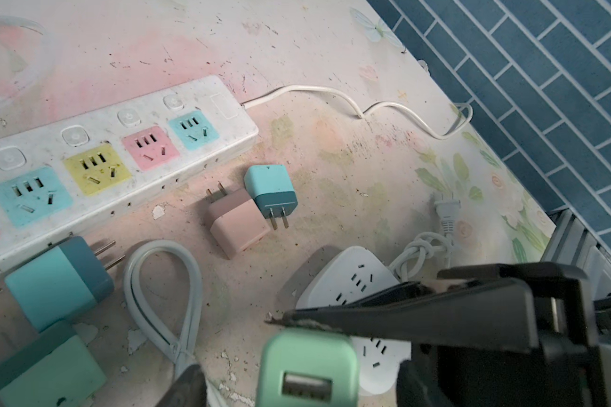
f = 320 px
(1) Cutting the print down the middle and keeping only the right piece, would you still have most of the pale blue rounded socket block at (190, 126)?
Options: no | yes
Solution: no
(2) To blur out the pale blue rounded socket block at (190, 126) for privacy, which half of the image can stay sharp, right or left?
Options: left | right
Solution: right
